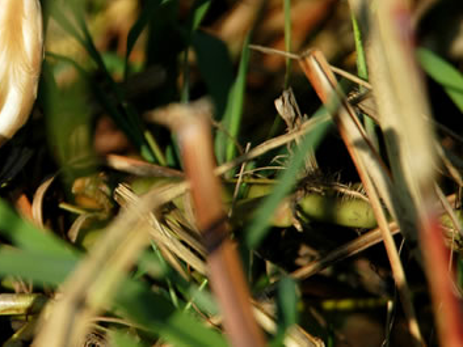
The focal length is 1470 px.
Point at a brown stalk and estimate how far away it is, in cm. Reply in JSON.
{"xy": [363, 168], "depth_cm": 50.9}
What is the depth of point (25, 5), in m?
0.575
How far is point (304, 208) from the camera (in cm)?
58.6
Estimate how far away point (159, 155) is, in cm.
64.8
